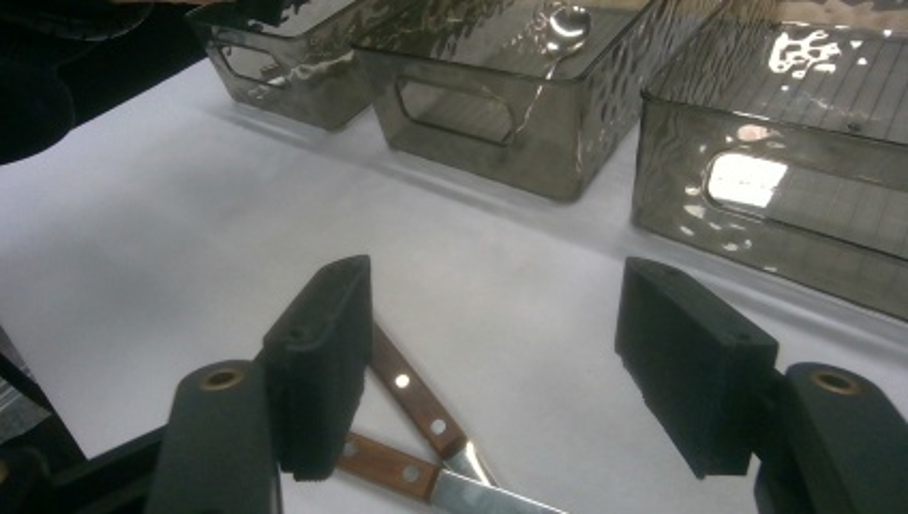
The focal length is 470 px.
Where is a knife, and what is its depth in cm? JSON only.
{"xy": [442, 433], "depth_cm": 18.2}
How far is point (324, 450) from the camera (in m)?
0.072
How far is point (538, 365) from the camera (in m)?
0.205
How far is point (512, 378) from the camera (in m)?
0.203
